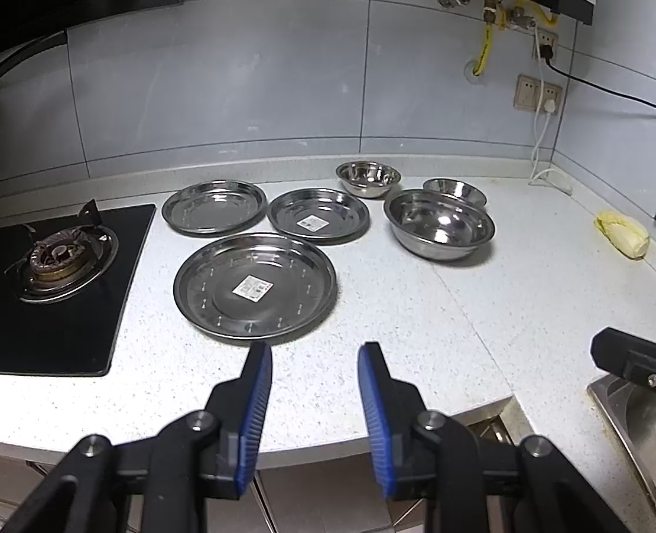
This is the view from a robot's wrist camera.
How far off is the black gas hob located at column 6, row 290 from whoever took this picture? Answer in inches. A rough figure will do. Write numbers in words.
Fifteen inches.
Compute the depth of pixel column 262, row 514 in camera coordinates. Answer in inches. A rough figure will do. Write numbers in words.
Nineteen inches.
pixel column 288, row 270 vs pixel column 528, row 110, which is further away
Pixel column 528, row 110.
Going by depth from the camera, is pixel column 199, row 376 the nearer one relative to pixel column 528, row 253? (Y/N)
Y.
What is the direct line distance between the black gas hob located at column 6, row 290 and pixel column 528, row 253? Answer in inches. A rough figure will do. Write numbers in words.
Thirty-three inches.
